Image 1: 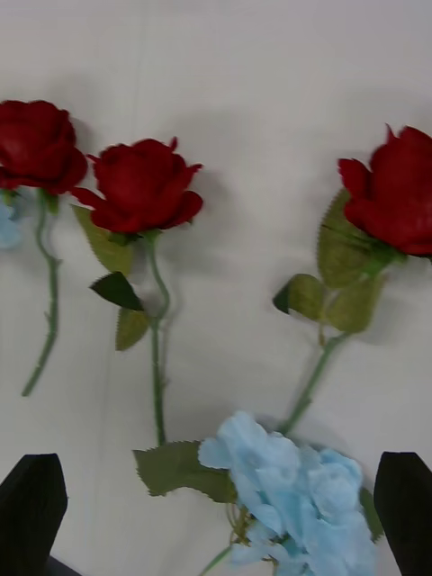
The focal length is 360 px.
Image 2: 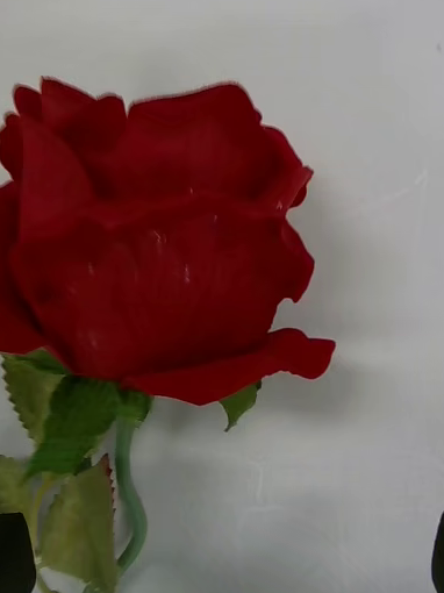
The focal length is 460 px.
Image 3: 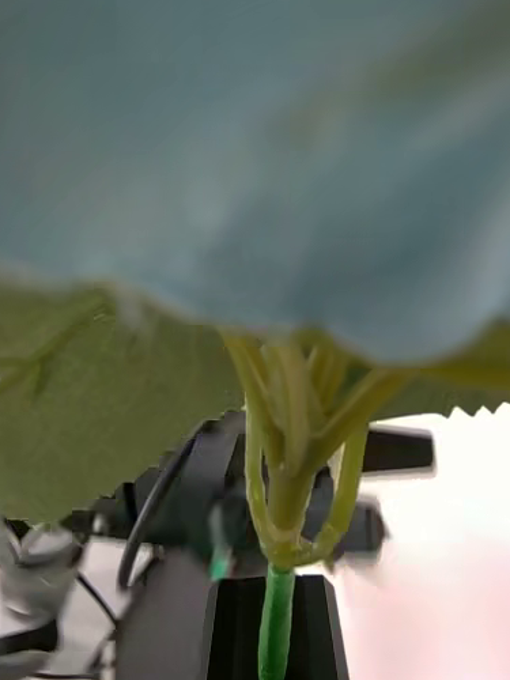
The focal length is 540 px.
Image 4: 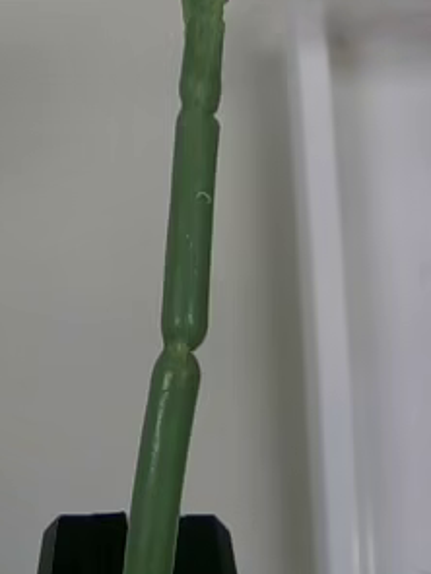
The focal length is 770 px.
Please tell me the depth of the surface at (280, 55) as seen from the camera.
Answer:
roughly 342 mm
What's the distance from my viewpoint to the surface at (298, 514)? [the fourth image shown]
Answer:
roughly 374 mm
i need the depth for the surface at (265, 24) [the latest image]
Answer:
roughly 340 mm
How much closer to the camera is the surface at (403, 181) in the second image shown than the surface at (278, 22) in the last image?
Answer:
209 mm
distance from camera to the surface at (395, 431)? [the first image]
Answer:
roughly 254 mm
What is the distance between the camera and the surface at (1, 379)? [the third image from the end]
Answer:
roughly 144 mm
